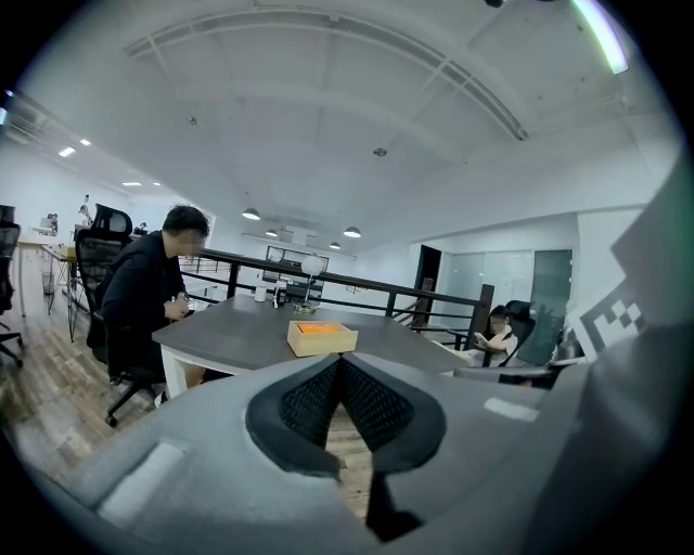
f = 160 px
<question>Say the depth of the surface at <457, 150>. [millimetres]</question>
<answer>Approximately 2168mm</answer>
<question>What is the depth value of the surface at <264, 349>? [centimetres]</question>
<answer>Approximately 46.1cm</answer>
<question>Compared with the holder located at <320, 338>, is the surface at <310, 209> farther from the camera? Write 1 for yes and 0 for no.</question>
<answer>1</answer>
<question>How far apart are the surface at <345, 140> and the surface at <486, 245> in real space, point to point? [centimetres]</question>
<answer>Approximately 413.3cm</answer>
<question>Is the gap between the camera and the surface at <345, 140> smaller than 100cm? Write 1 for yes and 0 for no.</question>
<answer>0</answer>
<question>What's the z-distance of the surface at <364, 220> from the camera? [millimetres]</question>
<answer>Approximately 5282mm</answer>
